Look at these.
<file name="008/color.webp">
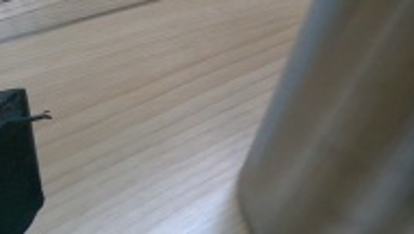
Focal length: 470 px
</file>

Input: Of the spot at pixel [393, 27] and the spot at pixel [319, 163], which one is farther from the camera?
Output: the spot at pixel [319, 163]
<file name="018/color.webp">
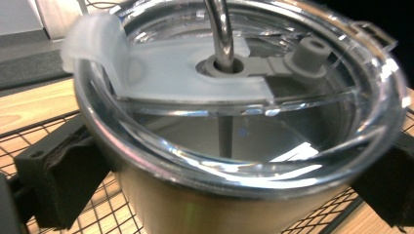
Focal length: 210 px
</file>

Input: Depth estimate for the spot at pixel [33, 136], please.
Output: 24.1 cm
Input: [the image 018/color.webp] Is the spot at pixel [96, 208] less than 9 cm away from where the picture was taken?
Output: no
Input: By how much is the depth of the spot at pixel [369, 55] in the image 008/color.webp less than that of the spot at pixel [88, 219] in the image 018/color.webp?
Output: 4.9 cm
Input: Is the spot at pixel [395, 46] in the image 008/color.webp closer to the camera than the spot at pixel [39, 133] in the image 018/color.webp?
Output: yes
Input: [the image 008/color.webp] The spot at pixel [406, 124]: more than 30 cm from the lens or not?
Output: no
